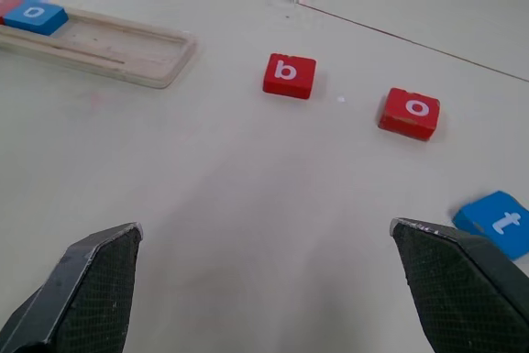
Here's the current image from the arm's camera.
> Going by the photo, to move the wooden tray at (95, 43) to where the red block at (412, 114) is, would you go right or left?
right
> Should the blue block at (497, 217) go down or up in the frame in order to reach the wooden tray at (95, 43)?
up
> I'm trying to figure out the layout here. Is the red block at (412, 114) on the left or the right of the blue block at (497, 217) in the photo?
left
> The direction from the red block at (412, 114) to the blue block at (497, 217) in the image: down or up?
down
